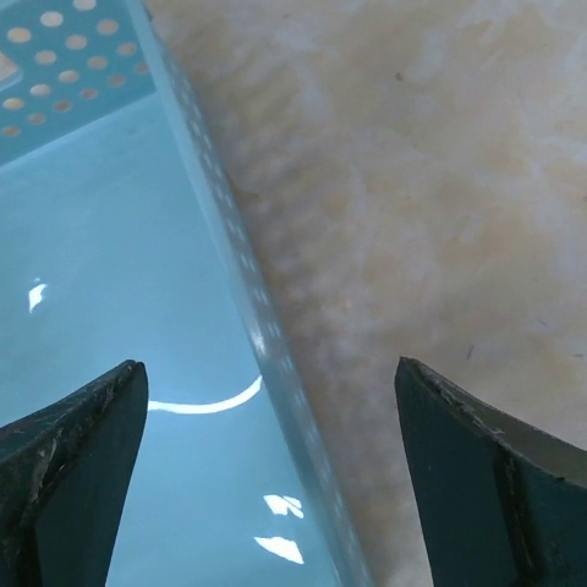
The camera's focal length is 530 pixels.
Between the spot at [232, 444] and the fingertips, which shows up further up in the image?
The fingertips are further up in the image.
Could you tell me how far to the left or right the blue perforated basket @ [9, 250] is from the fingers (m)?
Measured sideways from the fingers, the position of the blue perforated basket is 0.141 metres left.
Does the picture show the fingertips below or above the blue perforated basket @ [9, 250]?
In the picture, the fingertips are below the blue perforated basket @ [9, 250].
